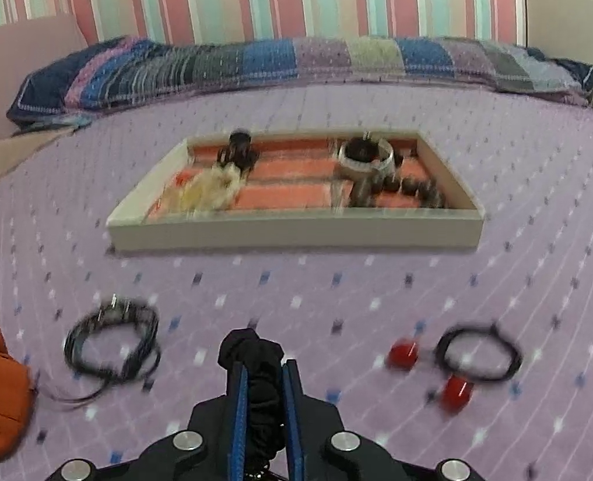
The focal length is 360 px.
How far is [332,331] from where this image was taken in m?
0.216

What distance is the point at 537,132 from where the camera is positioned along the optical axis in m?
0.607

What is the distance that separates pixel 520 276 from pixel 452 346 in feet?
0.360

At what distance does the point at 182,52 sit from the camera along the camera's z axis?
1.262m

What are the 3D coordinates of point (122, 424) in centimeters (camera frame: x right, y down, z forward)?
(-9.4, 9.9, 16.1)

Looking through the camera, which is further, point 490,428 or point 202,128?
point 202,128

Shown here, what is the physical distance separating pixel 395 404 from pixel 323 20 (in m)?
1.709

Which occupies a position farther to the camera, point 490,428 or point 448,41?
point 448,41

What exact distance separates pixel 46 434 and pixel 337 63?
3.612 ft

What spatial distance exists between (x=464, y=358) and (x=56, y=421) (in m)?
0.245

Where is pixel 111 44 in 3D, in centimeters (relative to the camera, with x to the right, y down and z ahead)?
(-82.3, -95.5, 135.1)

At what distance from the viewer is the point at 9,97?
3.308ft

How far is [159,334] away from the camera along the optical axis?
22.1 centimetres

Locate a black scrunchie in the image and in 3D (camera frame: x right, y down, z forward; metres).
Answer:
[258,374], at (-0.012, 0.042, 0.108)

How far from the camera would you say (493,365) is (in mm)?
182

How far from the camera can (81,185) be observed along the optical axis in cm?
49.4

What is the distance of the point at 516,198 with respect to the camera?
36.7 cm

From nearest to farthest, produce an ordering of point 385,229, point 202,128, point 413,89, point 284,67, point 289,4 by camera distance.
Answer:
point 385,229
point 202,128
point 413,89
point 284,67
point 289,4
